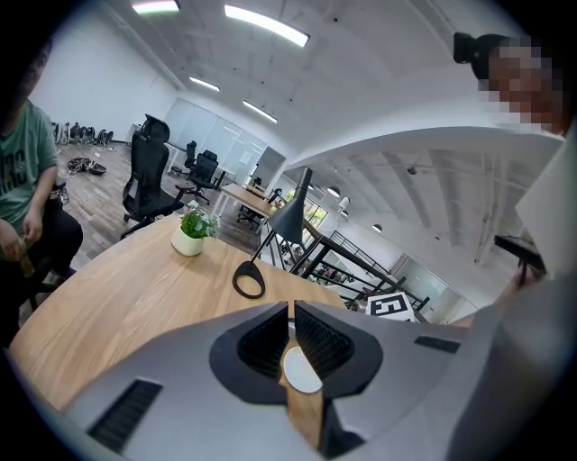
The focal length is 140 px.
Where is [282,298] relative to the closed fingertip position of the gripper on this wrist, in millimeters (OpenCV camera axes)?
(-40, 246, 463)

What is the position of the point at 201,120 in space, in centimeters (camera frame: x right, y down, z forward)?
(-308.4, -391.1, 345.1)

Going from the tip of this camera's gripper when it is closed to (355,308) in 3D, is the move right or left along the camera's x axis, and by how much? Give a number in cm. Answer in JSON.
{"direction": "right", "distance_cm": 9.8}

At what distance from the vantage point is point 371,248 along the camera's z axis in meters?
5.599

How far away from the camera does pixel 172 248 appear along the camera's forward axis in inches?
16.50

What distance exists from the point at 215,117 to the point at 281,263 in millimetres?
5436

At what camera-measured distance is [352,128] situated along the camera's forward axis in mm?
1772

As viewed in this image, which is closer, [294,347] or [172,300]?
[172,300]

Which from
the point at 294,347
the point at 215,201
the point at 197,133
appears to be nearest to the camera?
the point at 294,347

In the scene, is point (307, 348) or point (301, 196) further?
point (301, 196)

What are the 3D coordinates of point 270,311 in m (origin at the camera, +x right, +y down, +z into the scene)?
(-0.014, 0.056, 0.087)

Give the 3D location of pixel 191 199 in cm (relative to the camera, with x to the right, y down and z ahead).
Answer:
(-208.6, -68.9, 248.8)

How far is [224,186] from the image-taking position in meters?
1.821

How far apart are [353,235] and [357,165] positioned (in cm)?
335.3

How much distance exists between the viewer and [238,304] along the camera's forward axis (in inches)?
16.21

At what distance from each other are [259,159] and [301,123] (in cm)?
197.9

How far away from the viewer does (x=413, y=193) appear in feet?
9.267

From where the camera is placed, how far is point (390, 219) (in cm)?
508.0

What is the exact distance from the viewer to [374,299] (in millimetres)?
186

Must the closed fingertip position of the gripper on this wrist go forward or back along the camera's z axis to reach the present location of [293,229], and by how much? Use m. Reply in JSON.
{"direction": "forward", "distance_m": 0.324}

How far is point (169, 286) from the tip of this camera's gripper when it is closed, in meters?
0.416

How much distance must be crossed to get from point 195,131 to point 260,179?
299.9cm

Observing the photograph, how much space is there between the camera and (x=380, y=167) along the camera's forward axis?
306.5 centimetres

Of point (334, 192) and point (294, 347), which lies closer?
point (294, 347)

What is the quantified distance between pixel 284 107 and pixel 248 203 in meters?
3.952

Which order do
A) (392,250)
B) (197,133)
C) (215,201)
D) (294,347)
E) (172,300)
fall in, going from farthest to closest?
(392,250)
(197,133)
(215,201)
(294,347)
(172,300)

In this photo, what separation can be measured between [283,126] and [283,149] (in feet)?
2.713
